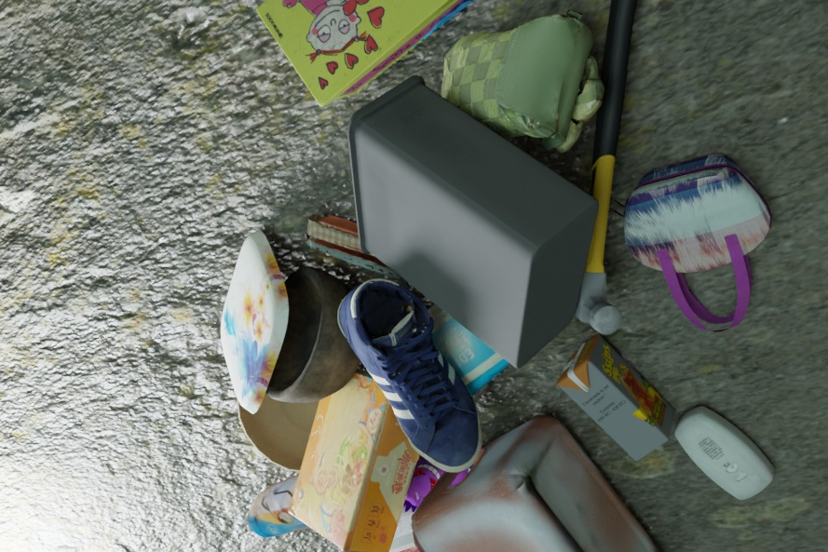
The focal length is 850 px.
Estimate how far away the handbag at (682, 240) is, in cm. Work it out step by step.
Opposite edges: (710, 154), (710, 330)
Real size parallel to the image plane: about 17.2 cm
Size in the image = 330 - 154 = 176 px
Depth = focal length * real size / size in the image = 850 * 17.2 / 176 = 83.1 cm
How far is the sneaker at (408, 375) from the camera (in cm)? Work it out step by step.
Opposite edges: (360, 284), (473, 464)
Real size parallel to the image plane: about 22.3 cm
Size in the image = sqrt((473 - 360)^2 + (464 - 284)^2) = 213 px
Depth = focal length * real size / size in the image = 850 * 22.3 / 213 = 89.0 cm
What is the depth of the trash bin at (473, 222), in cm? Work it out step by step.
Opposite edges: (350, 124), (576, 303)
Real size parallel to the image plane: about 27.4 cm
Size in the image = sqrt((576 - 350)^2 + (303 - 124)^2) = 288 px
Depth = focal length * real size / size in the image = 850 * 27.4 / 288 = 80.9 cm
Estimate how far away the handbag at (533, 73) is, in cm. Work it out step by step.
Opposite edges: (441, 87), (604, 87)
Real size parallel to the image plane: about 15.6 cm
Size in the image = 604 - 441 = 163 px
Depth = focal length * real size / size in the image = 850 * 15.6 / 163 = 81.3 cm
